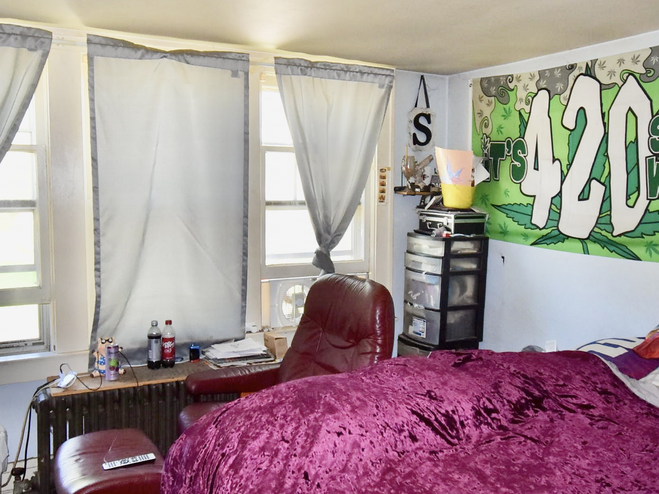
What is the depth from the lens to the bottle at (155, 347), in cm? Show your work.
Opposite edges: (154, 320), (154, 368)
Actual span across the view ~ 22.8 cm
Span in pixels = 368 - 320 = 48 px
Focal length ~ 590 px
Depth = focal length * actual span / span in pixels = 590 * 22.8 / 48 = 280.2 cm
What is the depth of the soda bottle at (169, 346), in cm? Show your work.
Opposite edges: (168, 319), (168, 367)
Actual span across the view ~ 23.2 cm
Span in pixels = 367 - 319 = 48 px
Depth = focal length * actual span / span in pixels = 590 * 23.2 / 48 = 285.2 cm
